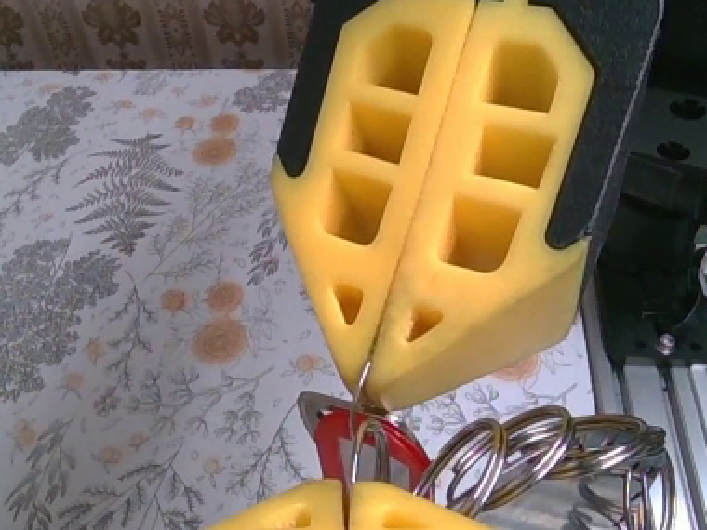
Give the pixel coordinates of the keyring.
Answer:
(559, 454)

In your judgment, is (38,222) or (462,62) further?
(38,222)

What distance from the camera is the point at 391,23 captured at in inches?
4.52

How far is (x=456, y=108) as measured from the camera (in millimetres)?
110

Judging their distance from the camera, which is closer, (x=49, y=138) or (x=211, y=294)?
(x=211, y=294)

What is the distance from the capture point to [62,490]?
44.7 centimetres

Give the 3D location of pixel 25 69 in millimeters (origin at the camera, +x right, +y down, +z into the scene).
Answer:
(-400, -238, 862)

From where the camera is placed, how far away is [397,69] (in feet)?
0.40

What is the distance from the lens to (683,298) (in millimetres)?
508

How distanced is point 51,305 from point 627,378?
0.42 metres

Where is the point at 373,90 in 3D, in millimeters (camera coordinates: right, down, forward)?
(3, -28, 115)

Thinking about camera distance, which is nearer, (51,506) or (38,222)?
(51,506)

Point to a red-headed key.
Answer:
(341,445)

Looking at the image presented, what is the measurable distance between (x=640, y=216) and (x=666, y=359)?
9.6 centimetres

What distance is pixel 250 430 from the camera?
46.9cm

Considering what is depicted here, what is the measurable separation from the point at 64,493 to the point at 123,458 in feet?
0.13

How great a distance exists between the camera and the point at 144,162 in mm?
659

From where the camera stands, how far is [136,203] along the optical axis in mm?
622

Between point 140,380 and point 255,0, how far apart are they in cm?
45.0
